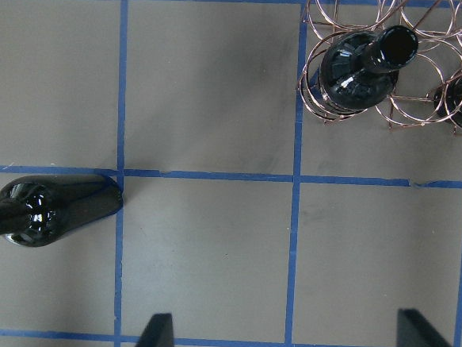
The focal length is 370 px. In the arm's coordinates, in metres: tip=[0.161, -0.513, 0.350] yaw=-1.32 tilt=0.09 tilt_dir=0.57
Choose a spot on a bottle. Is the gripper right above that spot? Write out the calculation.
Bottle: pixel (43, 207)
Where the gripper would land: (272, 222)
Offset right in the image ≈ -0.220 m
Offset up in the image ≈ 0.038 m
Image right, in the arm's axes = (cos(yaw), sin(yaw)) = (cos(-1.32), sin(-1.32)) = (0.248, -0.969)
Image up, in the arm's axes = (-sin(yaw), cos(yaw)) = (0.969, 0.248)
Move = offset right × image right + offset up × image up = -0.220 × (0.248, -0.969) + 0.038 × (0.969, 0.248) = (-0.018, 0.223) m
New position = tip + move = (0.161, -0.513) + (-0.018, 0.223) = (0.143, -0.290) m
Distance to move = √((-0.018)² + 0.223²) = 0.224 m
Lined up (within 0.02 m)? 0.224 ≥ 0.02, so no
